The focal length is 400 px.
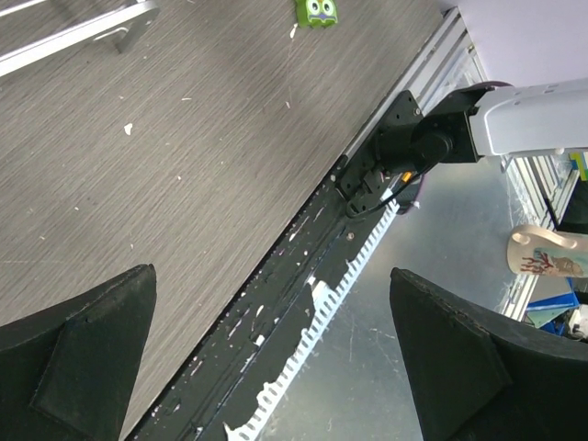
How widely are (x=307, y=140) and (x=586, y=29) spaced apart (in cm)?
47.2

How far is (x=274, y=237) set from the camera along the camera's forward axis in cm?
45.2

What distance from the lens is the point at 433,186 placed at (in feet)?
2.096

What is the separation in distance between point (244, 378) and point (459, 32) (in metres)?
0.642

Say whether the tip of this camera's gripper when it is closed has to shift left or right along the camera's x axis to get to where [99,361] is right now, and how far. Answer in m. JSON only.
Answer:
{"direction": "left", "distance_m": 0.042}

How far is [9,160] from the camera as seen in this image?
29.4 centimetres

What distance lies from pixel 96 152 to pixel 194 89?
0.372 feet

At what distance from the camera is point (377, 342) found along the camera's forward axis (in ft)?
1.855

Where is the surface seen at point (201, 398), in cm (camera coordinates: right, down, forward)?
(-9.5, 18.2, 40.0)

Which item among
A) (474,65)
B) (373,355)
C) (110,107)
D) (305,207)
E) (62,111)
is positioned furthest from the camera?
(474,65)

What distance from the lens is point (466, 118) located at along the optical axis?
420mm

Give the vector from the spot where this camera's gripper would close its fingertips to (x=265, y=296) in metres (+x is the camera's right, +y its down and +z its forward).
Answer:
(-0.023, 0.067, 0.298)

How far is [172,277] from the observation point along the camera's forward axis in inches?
14.89

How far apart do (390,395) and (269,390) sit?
0.226m

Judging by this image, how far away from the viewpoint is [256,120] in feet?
1.421

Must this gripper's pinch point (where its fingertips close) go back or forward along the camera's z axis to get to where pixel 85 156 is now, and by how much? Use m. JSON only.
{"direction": "forward", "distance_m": 0.179}

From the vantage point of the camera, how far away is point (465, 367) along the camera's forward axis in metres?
0.089

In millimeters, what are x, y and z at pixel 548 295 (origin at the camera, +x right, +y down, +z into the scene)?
(1325, 392, 2108)

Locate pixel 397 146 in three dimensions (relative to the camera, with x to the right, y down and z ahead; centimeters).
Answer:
(12.9, -9.3, 50.4)

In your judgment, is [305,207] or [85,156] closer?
[85,156]

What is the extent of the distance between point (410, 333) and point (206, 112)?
1.085 ft

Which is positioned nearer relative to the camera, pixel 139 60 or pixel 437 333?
pixel 437 333

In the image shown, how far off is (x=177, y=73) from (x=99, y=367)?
1.099ft

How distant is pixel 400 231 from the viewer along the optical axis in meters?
0.590

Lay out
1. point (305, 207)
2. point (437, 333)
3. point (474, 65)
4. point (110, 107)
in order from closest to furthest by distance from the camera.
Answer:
point (437, 333), point (110, 107), point (305, 207), point (474, 65)

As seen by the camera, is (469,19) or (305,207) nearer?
(305,207)

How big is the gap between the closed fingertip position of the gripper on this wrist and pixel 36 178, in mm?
257
